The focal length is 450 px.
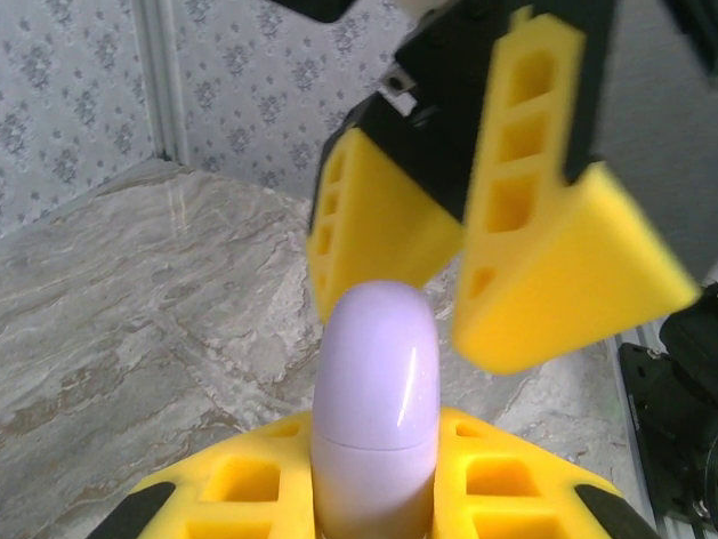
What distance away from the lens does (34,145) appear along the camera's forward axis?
1.858 ft

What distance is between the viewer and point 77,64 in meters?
0.60

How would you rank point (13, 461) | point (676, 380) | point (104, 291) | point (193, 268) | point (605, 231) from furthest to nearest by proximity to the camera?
point (193, 268) > point (104, 291) > point (676, 380) > point (13, 461) > point (605, 231)

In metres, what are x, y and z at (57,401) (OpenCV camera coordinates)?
(-0.253, 0.111, 0.372)

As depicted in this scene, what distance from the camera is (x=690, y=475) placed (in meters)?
0.38

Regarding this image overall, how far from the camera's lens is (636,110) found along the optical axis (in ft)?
0.21

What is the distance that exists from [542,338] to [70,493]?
372mm

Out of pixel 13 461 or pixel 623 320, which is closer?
pixel 623 320

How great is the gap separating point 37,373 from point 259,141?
49.8 centimetres

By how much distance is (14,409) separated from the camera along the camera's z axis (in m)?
0.36

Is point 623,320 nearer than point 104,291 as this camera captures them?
Yes

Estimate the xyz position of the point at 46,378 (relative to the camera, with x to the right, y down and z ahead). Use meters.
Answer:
(-0.274, 0.095, 0.387)

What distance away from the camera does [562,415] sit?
429 mm

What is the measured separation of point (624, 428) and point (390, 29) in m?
0.55

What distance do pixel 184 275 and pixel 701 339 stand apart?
50.3 cm

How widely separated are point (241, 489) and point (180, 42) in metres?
0.80

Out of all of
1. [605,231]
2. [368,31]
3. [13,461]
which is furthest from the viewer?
[368,31]

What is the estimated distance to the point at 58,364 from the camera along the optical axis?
1.311 feet

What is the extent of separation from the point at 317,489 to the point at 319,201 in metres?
0.09

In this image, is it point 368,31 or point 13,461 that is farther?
point 368,31

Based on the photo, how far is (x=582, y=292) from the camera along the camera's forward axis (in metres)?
0.07

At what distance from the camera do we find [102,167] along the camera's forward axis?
0.68m

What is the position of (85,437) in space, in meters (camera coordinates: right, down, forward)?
(-0.217, 0.133, 0.351)
